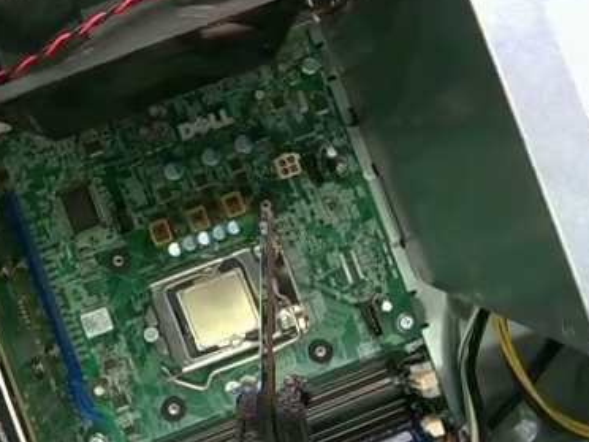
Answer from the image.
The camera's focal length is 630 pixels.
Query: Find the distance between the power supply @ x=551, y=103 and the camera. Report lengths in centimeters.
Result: Looks like 16.9 cm.
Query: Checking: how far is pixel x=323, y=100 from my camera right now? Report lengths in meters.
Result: Somewhere near 0.303 m.
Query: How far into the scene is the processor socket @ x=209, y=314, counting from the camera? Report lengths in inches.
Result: 11.6 in, roughly.
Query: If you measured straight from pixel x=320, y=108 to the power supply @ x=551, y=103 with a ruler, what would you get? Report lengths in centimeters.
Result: It's about 14.7 cm.
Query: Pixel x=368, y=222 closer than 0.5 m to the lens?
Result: yes
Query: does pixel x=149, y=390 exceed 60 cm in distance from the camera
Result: no
